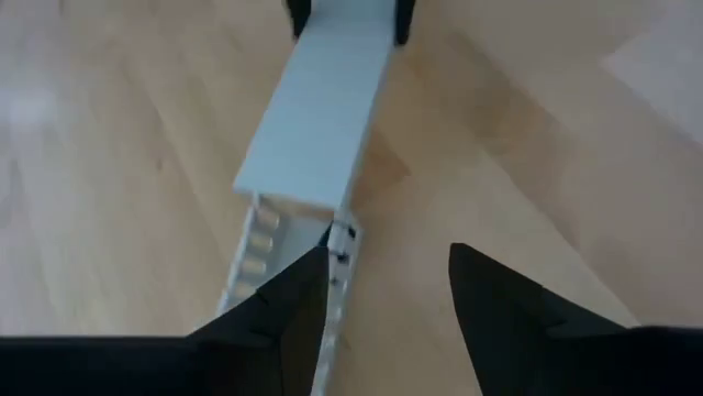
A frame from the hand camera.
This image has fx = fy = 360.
<question>Find how much deeper point 87,17 is than point 610,300 in this image. Give it in centimetres. Tell me briefly.</question>
<answer>Roughly 16.7cm farther from the camera.</answer>
<question>How far does point 154,48 sit from point 636,257? Give it in centimetres. Tell me briefly.</question>
<answer>Roughly 36.5cm.</answer>
<question>What's the camera depth reading for point 154,48? Give it in centimetres. Tell me briefly.</question>
<answer>Roughly 29.8cm.</answer>
<question>Give the depth of point 636,257 relative to the camera. Give it in centimetres. Tell me briefly.</question>
<answer>Depth: 16.6cm.</answer>
